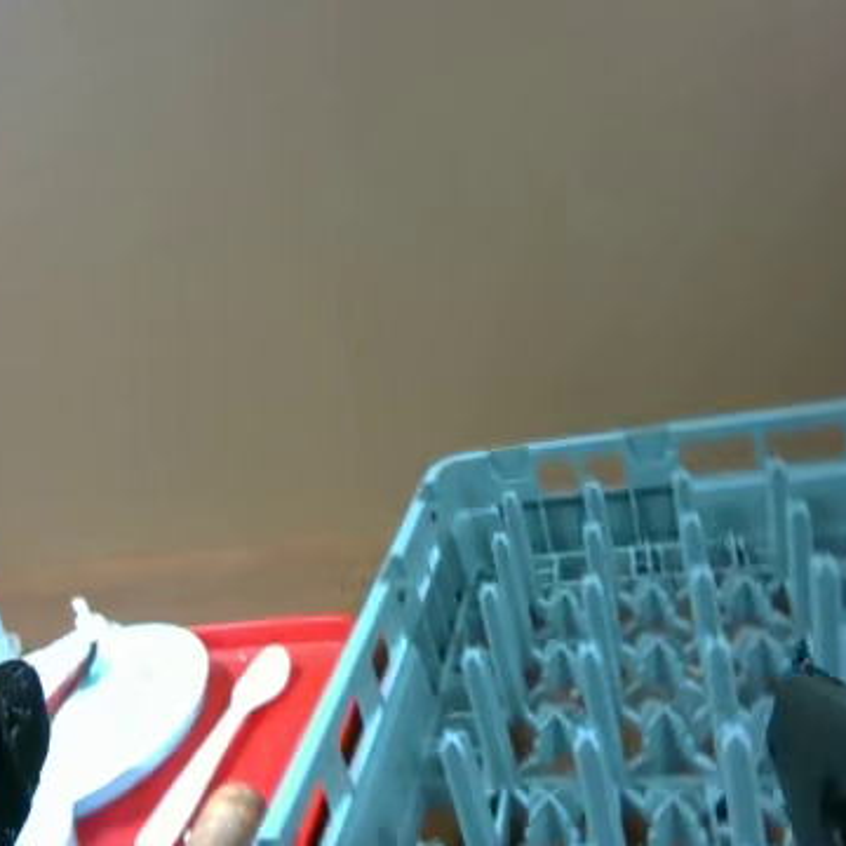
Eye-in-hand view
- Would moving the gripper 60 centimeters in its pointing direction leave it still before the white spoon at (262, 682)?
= no
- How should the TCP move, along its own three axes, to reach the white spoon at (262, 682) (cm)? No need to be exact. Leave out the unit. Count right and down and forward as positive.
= [-10, 29, 31]
